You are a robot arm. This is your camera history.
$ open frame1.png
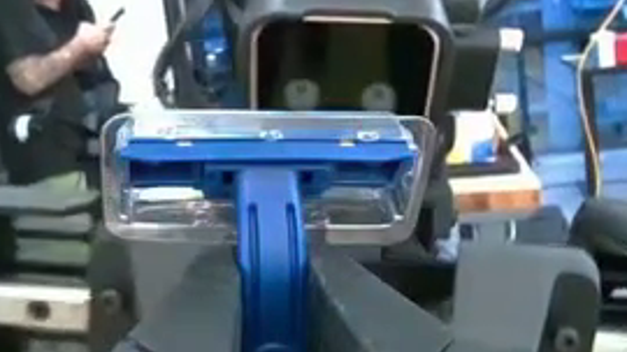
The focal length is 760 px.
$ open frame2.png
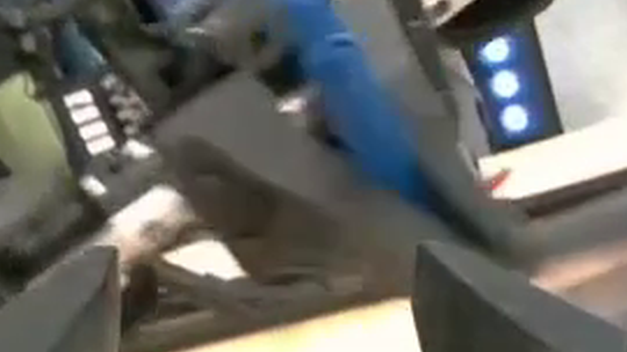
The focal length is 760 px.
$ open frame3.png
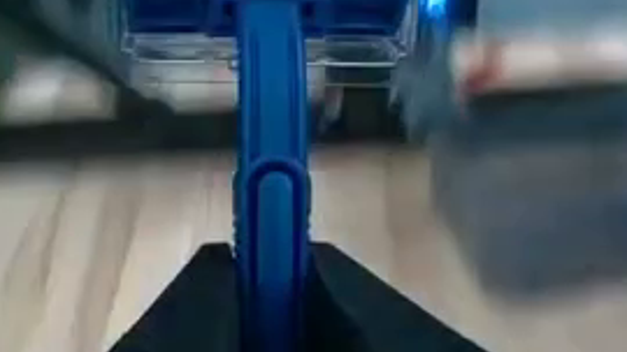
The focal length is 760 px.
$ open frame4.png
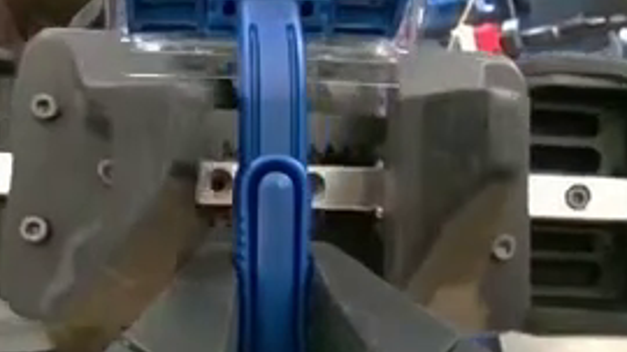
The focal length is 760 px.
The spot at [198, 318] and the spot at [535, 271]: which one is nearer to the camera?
the spot at [198, 318]
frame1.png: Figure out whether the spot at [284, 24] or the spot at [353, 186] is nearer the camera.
the spot at [353, 186]
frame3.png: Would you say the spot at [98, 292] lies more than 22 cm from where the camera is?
yes
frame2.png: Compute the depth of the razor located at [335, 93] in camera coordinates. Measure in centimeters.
16.3 cm
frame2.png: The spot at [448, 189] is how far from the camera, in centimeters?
15.8 cm
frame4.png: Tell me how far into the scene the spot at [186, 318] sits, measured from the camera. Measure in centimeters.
8.0 cm
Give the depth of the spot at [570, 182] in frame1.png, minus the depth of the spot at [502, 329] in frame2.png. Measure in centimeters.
442.9 cm
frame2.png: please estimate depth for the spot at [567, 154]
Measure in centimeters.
76.2 cm
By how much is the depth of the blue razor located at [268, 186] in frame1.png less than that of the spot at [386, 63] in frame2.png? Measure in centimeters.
6.9 cm
